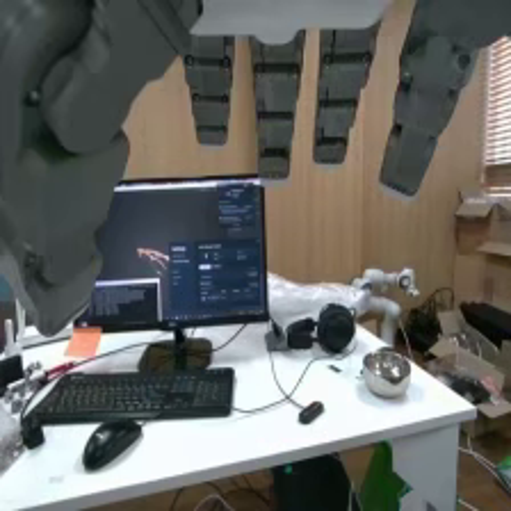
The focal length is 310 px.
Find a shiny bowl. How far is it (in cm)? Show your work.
Pixel: (386, 370)
Opposite edges: (363, 374), (409, 374)
Apparent size = 409 − 363 = 46 px
Actual size ≈ 10.7 cm
Depth = focal length × actual size / apparent size = 310 × 10.7 / 46 = 72.1 cm
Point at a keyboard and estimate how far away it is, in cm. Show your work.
Pixel: (76, 398)
Opposite edges: (43, 400), (230, 393)
Apparent size = √((230 − 43)² + (400 − 393)²) = 187 px
Actual size ≈ 43.9 cm
Depth = focal length × actual size / apparent size = 310 × 43.9 / 187 = 72.8 cm
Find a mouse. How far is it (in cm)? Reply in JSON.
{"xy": [108, 441], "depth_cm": 56.9}
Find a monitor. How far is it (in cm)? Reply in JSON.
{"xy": [190, 252], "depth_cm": 90.5}
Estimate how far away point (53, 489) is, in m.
0.515
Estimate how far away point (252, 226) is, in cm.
92.2
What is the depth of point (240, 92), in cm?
259.8
